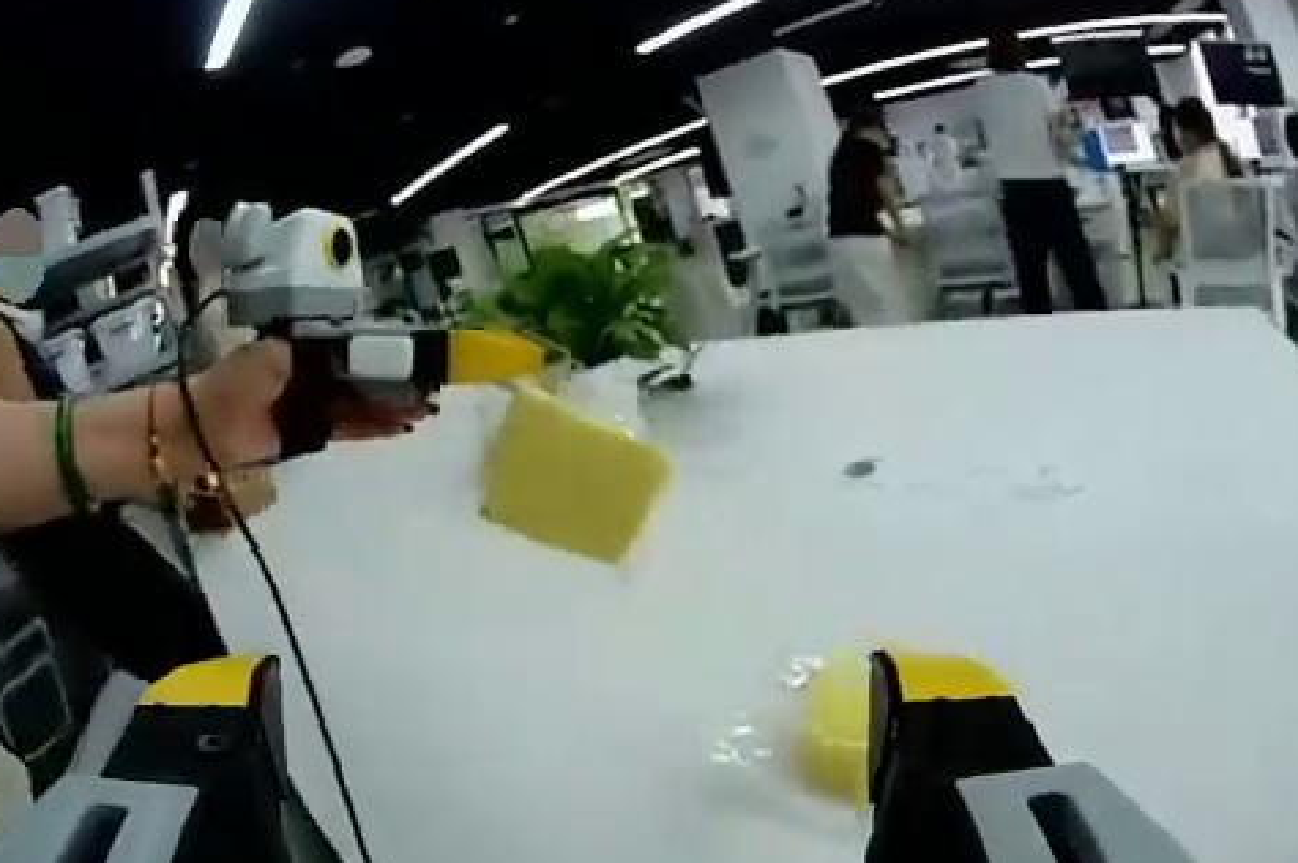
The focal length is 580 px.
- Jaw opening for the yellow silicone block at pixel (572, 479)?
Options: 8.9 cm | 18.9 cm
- 8.9 cm
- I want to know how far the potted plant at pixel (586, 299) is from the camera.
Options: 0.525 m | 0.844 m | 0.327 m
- 0.844 m
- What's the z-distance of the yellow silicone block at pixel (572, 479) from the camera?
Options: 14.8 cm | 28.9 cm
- 28.9 cm
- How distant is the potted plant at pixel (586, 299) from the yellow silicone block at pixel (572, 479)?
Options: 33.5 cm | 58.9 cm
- 58.9 cm
